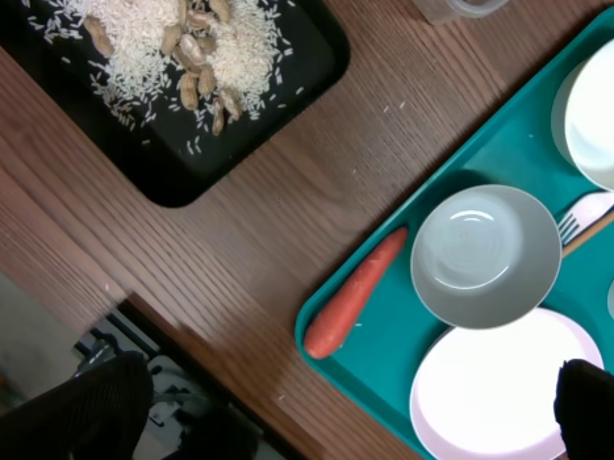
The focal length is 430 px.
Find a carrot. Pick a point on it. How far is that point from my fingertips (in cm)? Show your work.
Where the fingertips would meet: pixel (350, 376), depth ≈ 9.5 cm
Carrot: pixel (329, 330), depth ≈ 36.0 cm
Ahead = object depth - fingertip depth = 36.0 - 9.5 = 26.5 cm
Right of the fingertips ≈ -2.1 cm
Down from the fingertips ≈ 5.5 cm
Distance = √(ahead² + right² + down²) = √(26.5² + (-2.1)² + 5.5²) = 27.1 cm
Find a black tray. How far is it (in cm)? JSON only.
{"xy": [174, 175], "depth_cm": 34.6}
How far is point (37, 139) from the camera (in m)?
0.334
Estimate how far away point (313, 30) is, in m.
0.326
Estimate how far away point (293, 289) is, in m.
0.381
